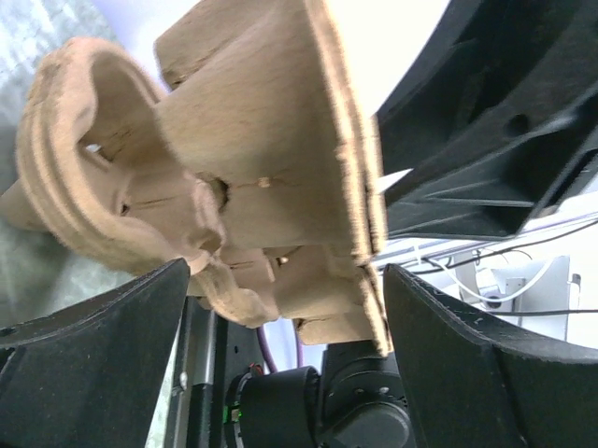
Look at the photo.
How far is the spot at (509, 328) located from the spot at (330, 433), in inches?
6.7 inches

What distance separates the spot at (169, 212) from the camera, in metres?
0.204 metres

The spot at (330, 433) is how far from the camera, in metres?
0.217 metres

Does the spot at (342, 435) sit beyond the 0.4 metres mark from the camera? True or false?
false

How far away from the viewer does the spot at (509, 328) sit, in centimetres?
8.3 centimetres

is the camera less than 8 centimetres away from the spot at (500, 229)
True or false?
false

